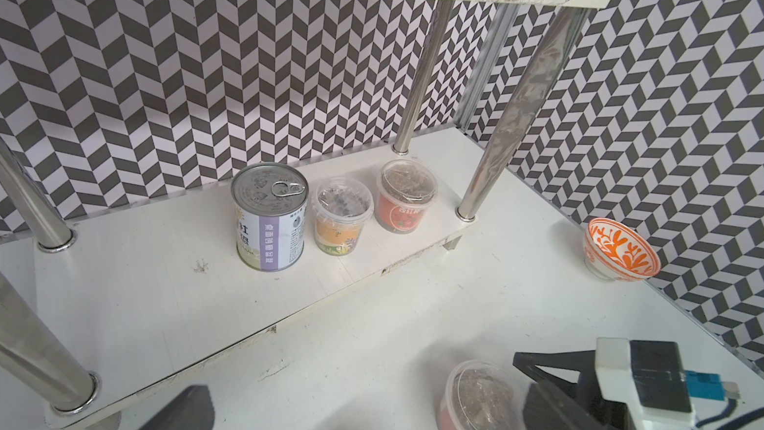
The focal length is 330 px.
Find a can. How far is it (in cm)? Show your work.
Position in the image: (267, 187)
Edge pixels: (236, 216), (304, 216)
Span in pixels = 304 - 236 = 68 px
True span ≈ 6.4 cm
Depth = focal length · true span / span in pixels = 330 · 6.4 / 68 = 31.1 cm
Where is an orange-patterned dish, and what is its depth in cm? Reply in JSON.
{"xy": [623, 250], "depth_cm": 55.5}
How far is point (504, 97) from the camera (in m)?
0.76
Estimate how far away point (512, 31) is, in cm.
71.8
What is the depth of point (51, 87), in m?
0.34
